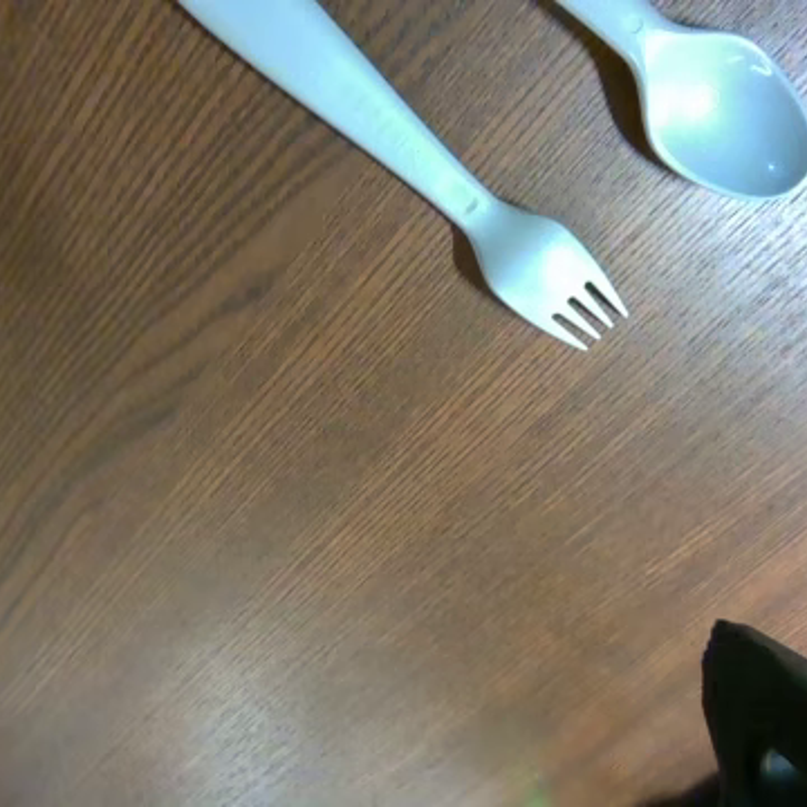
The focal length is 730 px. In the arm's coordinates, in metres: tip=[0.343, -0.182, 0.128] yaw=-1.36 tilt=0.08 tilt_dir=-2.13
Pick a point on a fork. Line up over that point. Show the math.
Fork: at (543, 276)
Where the gripper would land: (292, 305)
Offset right in the picture ≈ 0.070 m
Offset up in the picture ≈ 0.012 m
Picture right, in the arm's axes = (cos(yaw), sin(yaw)) = (cos(-1.36), sin(-1.36)) = (0.209, -0.978)
Picture up, in the arm's axes = (-sin(yaw), cos(yaw)) = (0.978, 0.209)
Move = offset right × picture right + offset up × picture up = 0.070 × (0.209, -0.978) + 0.012 × (0.978, 0.209) = (0.026, -0.066) m
New position = tip + move = (0.343, -0.182) + (0.026, -0.066) = (0.369, -0.248) m
Length of the move = √(0.026² + (-0.066)²) = 0.071 m
Already lined up (within 0.02 m)? 0.071 ≥ 0.02, so no
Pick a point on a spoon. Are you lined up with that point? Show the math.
Spoon: at (729, 124)
Where the gripper would land: (292, 305)
Offset right in the picture ≈ 0.113 m
Offset up in the picture ≈ 0.051 m
Picture right, in the arm's axes = (cos(yaw), sin(yaw)) = (cos(-1.36), sin(-1.36)) = (0.209, -0.978)
Picture up, in the arm's axes = (-sin(yaw), cos(yaw)) = (0.978, 0.209)
Move = offset right × picture right + offset up × picture up = 0.113 × (0.209, -0.978) + 0.051 × (0.978, 0.209) = (0.073, -0.100) m
New position = tip + move = (0.343, -0.182) + (0.073, -0.100) = (0.416, -0.282) m
Length of the move = √(0.073² + (-0.100)²) = 0.124 m
Lined up (within 0.02 m)? 0.124 ≥ 0.02, so no
